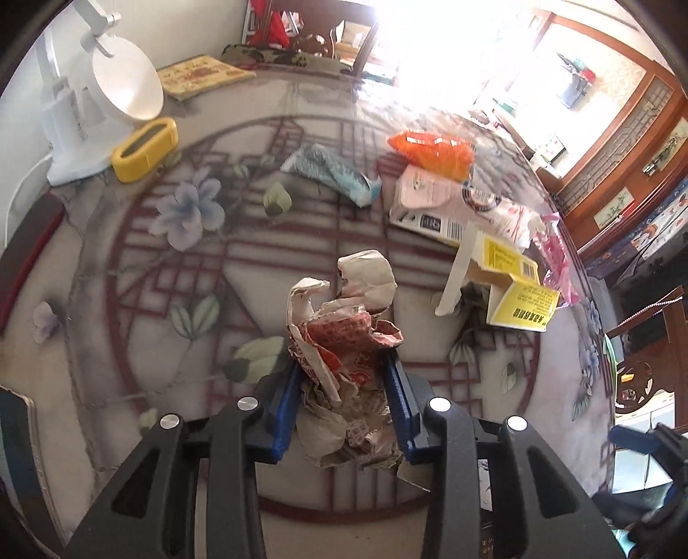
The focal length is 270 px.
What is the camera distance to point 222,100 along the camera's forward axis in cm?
28.2

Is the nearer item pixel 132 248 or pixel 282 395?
pixel 282 395

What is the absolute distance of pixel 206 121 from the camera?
250 millimetres

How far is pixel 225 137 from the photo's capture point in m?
0.241

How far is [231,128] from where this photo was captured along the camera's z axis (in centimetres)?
25.1

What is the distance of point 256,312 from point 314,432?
9.8 cm

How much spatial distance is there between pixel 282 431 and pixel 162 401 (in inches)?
4.49

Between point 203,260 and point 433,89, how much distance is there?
13.495 ft

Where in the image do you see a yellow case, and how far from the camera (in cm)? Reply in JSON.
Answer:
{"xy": [145, 148], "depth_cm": 17.4}

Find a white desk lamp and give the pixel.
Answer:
(107,86)

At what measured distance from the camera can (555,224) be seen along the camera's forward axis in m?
0.274

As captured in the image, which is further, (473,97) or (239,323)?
(473,97)

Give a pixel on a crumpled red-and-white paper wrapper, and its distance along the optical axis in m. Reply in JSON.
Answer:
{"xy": [344, 326], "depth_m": 0.091}

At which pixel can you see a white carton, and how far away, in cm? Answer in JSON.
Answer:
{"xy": [434, 206], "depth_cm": 22.4}

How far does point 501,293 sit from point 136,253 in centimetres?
27.7

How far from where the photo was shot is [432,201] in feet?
0.733

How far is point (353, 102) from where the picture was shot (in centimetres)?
35.2

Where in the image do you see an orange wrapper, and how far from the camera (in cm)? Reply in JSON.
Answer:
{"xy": [430, 150], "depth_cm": 24.4}

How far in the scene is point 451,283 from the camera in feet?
0.608

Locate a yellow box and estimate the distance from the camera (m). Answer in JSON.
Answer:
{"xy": [508, 280], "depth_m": 0.161}

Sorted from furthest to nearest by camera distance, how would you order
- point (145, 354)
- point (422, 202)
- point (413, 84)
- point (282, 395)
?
point (413, 84), point (422, 202), point (145, 354), point (282, 395)

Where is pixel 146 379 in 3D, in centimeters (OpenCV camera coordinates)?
(-12.6, 5.7, 12.8)

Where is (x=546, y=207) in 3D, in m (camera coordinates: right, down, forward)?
(0.403, -0.165, 0.394)
